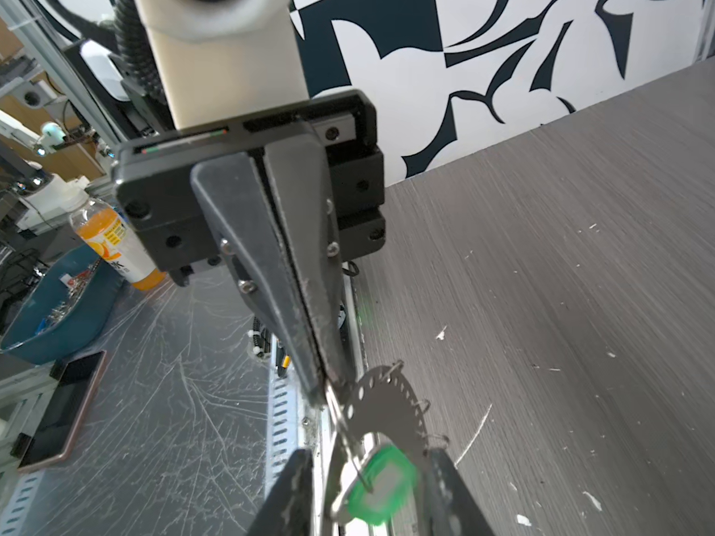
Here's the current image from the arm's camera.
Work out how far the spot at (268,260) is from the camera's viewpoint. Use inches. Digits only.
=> 4.6
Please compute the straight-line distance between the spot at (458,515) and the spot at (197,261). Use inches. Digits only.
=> 5.3
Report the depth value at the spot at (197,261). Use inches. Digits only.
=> 6.5
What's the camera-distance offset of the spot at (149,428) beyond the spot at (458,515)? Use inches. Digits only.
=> 18.0
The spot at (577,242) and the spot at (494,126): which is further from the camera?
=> spot at (494,126)
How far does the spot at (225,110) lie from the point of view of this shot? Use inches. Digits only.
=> 5.5
